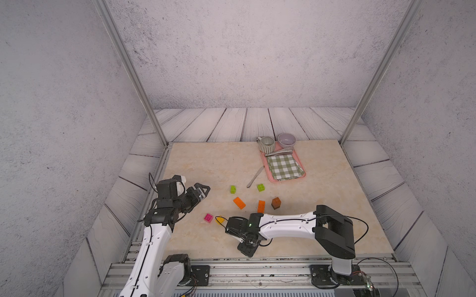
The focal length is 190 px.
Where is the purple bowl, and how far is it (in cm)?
(287, 140), 120.4 cm
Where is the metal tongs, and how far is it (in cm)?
(287, 151), 112.8 cm
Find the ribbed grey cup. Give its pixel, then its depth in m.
(267, 144), 1.129 m
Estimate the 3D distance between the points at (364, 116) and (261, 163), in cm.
63.3
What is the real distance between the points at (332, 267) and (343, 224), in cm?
24.5
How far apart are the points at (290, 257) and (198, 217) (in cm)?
46.3
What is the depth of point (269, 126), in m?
1.184
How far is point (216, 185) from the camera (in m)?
1.027
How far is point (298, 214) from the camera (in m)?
0.912
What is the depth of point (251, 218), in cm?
62.0
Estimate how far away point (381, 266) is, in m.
0.775
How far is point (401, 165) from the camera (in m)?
0.812
